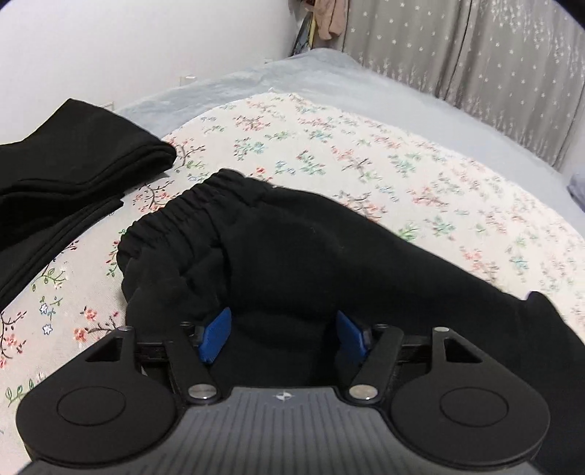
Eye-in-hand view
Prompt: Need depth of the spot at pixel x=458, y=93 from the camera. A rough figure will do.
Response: Approx. 1498 millimetres

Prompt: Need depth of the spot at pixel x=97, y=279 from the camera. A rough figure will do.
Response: Approx. 164 millimetres

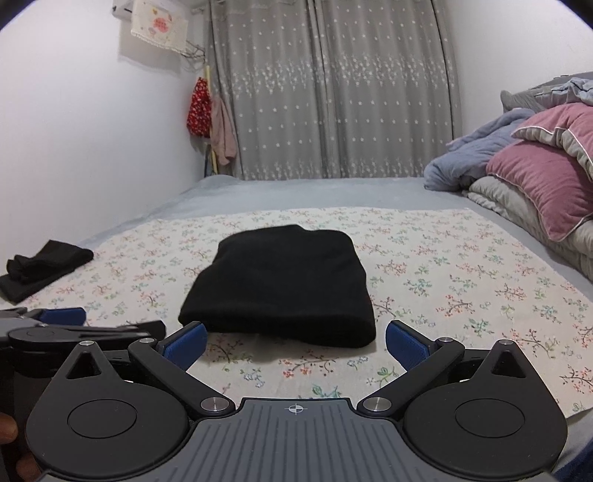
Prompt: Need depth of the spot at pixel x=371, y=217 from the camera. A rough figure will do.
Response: Approx. 779 millimetres

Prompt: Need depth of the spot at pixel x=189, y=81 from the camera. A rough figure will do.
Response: Approx. 2278 millimetres

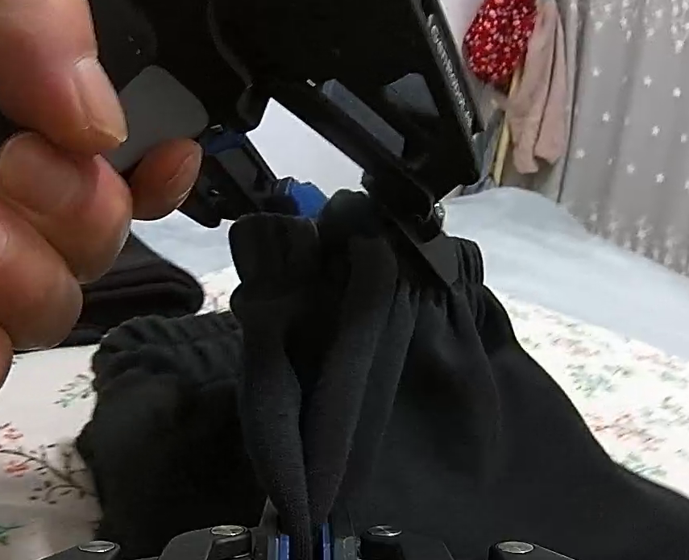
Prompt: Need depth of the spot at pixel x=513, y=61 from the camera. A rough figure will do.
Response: Approx. 2301 millimetres

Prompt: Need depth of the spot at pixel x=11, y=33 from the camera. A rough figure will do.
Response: Approx. 103 millimetres

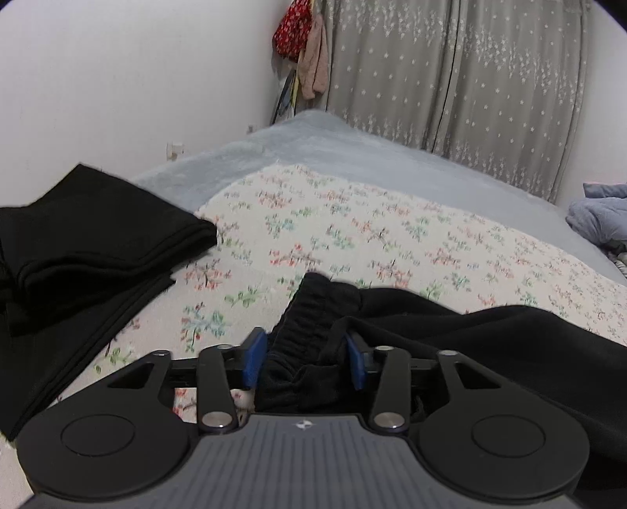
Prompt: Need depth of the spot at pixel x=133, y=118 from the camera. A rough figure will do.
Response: Approx. 929 millimetres

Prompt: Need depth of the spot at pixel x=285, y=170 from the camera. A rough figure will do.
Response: Approx. 562 millimetres

